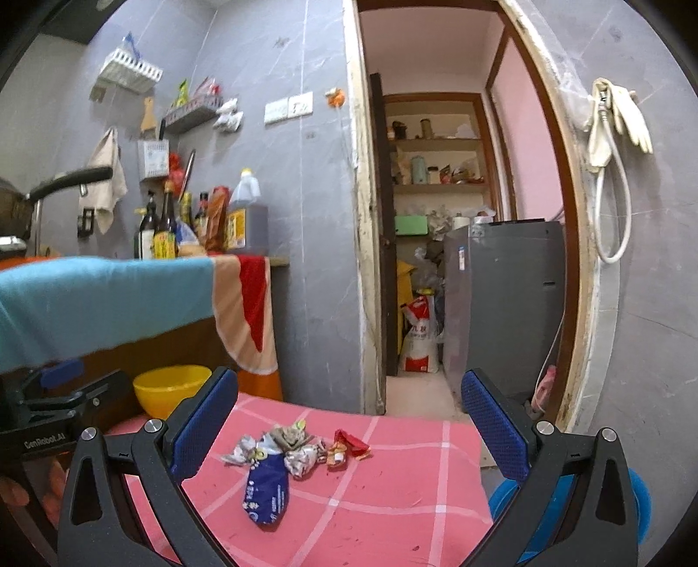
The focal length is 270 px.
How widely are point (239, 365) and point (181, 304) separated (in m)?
0.207

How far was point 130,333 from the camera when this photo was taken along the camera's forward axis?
0.278 m

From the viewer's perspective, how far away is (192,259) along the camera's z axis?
1.273ft

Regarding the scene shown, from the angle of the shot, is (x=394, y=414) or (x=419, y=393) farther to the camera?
(x=419, y=393)

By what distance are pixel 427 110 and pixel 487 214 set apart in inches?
37.42

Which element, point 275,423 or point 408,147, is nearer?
point 275,423

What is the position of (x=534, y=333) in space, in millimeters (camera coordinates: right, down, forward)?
(776, 178, 902)

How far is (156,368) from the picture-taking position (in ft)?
1.115

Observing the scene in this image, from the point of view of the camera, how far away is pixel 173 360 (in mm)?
377

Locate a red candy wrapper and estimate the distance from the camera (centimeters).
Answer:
(344, 449), 25.7 centimeters

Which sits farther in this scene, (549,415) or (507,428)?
(549,415)

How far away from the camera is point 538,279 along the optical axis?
2.891ft

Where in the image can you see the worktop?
(392, 493)

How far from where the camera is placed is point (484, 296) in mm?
935

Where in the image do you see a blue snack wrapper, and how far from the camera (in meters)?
(265, 493), 0.191 meters

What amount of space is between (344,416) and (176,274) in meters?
0.328

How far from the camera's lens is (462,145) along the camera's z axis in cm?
164.8

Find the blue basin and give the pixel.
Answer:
[641, 493]

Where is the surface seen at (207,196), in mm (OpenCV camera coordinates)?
(-445, -298, 735)

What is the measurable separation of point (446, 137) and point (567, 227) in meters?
1.338

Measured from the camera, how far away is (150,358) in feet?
1.071
